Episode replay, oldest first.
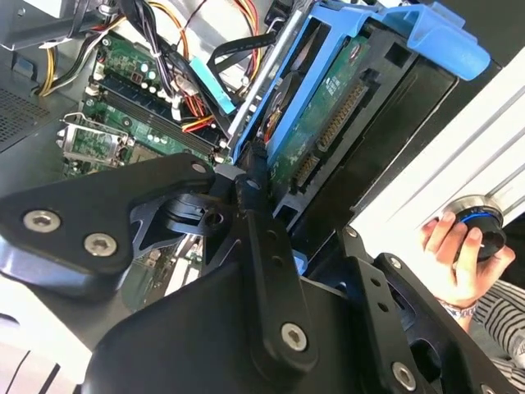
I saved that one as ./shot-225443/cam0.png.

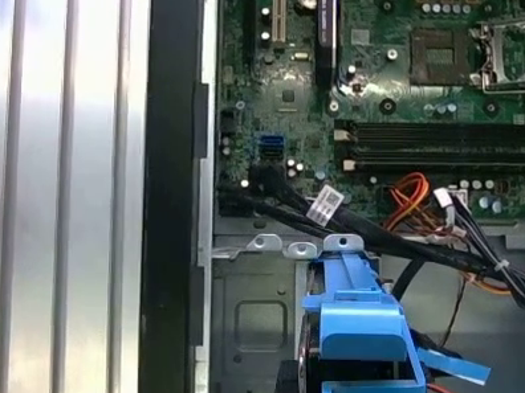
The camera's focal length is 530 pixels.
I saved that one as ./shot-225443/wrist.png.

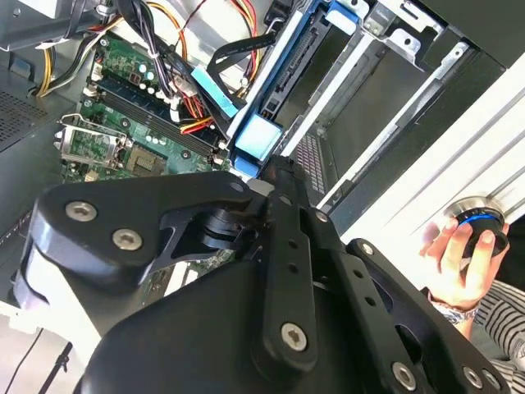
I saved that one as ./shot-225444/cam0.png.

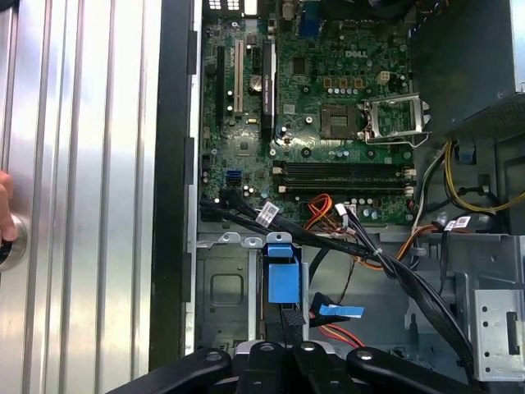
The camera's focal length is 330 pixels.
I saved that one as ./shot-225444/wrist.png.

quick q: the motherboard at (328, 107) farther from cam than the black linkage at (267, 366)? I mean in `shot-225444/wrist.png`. yes
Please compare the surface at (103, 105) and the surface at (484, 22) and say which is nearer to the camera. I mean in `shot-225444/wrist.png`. the surface at (484, 22)
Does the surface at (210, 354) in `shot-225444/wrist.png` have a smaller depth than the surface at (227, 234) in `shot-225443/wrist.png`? yes
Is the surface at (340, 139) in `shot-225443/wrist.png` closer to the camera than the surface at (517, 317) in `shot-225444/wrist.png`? no
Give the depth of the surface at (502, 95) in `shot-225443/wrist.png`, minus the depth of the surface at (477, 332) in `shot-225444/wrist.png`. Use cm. 14.3cm
